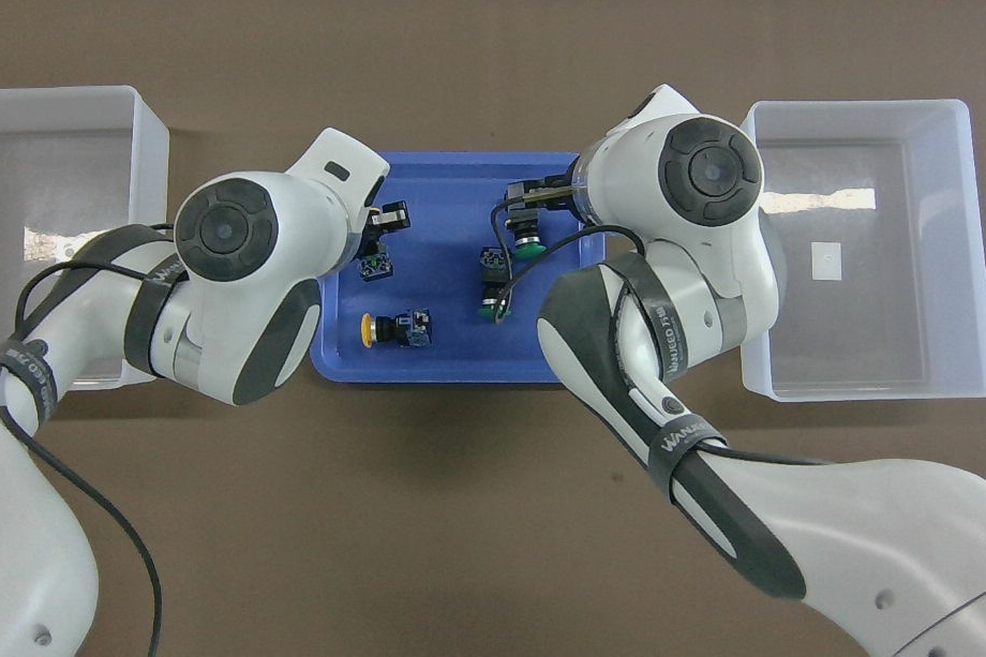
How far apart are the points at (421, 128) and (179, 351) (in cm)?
45.8
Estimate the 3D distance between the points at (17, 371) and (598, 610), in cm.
64.0
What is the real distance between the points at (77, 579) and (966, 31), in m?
1.087
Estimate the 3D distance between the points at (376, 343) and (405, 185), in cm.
19.4
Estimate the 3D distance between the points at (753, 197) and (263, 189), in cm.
32.7
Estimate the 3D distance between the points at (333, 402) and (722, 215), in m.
0.540
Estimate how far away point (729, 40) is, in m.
0.926
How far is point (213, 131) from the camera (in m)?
0.895
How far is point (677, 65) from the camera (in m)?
0.923
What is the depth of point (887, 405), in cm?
85.7
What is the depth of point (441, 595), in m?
0.827
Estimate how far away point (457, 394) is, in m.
0.860
